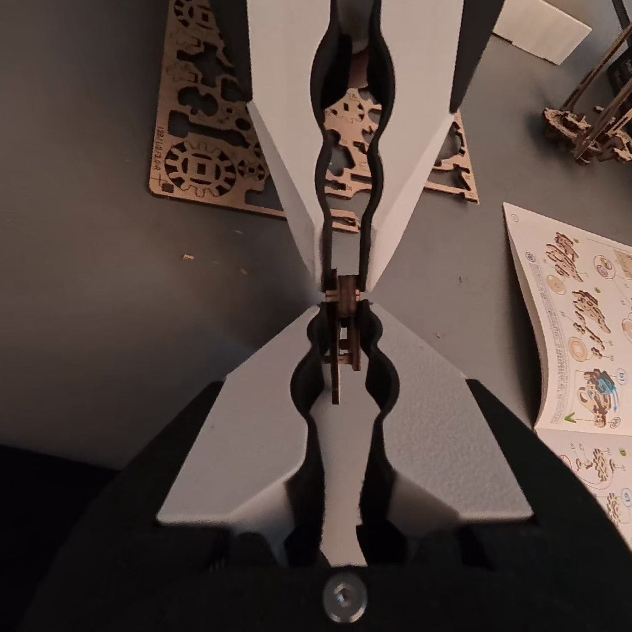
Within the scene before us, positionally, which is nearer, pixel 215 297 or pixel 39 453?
pixel 39 453

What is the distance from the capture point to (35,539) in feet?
0.344

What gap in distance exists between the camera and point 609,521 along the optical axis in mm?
56

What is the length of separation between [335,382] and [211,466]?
0.076 meters

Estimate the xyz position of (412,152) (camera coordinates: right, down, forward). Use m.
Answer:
(0.032, -0.052, 0.121)

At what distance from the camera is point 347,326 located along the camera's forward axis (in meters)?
0.135

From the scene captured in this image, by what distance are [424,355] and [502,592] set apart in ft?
0.201

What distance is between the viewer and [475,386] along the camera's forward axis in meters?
0.088

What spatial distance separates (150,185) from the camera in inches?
6.73

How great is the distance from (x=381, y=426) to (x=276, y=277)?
0.111 meters

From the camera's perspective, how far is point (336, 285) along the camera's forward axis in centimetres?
13.9

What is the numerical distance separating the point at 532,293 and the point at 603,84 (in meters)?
0.308

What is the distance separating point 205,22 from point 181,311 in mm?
164

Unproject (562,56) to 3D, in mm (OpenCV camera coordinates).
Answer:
(224, -230, 329)

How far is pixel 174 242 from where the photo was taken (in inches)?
6.64

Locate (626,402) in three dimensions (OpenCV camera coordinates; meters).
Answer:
(0.188, 0.054, 0.203)

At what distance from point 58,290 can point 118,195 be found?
4.8 cm

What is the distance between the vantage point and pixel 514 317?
0.216 meters

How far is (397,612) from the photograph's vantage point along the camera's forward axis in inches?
1.78
